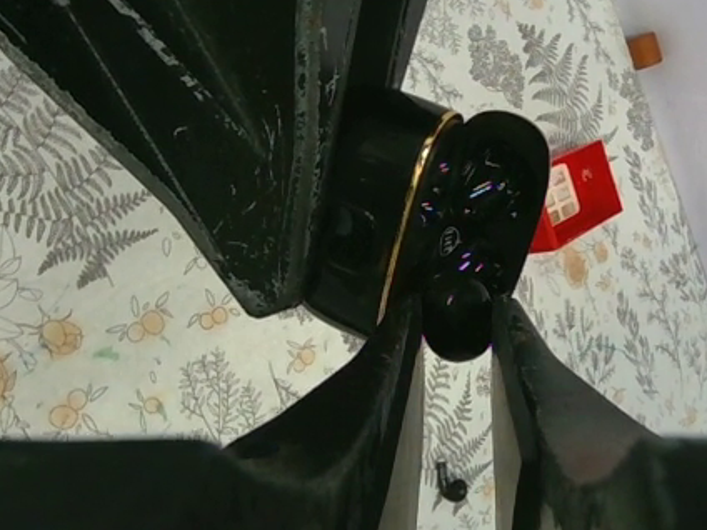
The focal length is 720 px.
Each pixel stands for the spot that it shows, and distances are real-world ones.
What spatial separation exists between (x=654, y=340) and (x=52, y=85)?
616mm

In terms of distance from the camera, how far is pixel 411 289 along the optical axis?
147mm

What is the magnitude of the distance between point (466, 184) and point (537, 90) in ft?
1.538

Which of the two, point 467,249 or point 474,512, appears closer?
point 467,249

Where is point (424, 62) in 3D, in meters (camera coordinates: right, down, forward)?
(0.052, -0.147, 0.516)

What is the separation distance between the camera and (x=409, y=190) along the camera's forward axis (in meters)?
0.132

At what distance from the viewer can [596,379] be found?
0.593 m

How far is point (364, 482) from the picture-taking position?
64 millimetres

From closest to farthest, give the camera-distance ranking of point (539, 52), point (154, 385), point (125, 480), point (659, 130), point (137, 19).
point (125, 480)
point (137, 19)
point (154, 385)
point (539, 52)
point (659, 130)

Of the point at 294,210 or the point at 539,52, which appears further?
the point at 539,52

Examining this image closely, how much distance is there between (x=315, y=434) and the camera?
8.0 centimetres

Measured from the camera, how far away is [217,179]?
140mm

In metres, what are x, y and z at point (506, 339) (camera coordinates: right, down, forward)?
(0.025, 0.012, 0.114)

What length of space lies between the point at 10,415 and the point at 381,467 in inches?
13.29

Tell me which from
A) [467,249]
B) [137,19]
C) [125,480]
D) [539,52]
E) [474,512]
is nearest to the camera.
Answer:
[125,480]

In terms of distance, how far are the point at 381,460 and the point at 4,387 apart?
0.336m

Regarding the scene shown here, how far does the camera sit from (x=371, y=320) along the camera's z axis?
0.485 ft

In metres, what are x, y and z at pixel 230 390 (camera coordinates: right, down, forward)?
(-0.067, 0.070, 0.424)

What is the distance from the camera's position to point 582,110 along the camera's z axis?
0.611m

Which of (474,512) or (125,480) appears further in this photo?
(474,512)

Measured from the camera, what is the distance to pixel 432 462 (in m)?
0.496

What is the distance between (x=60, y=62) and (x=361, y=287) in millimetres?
67
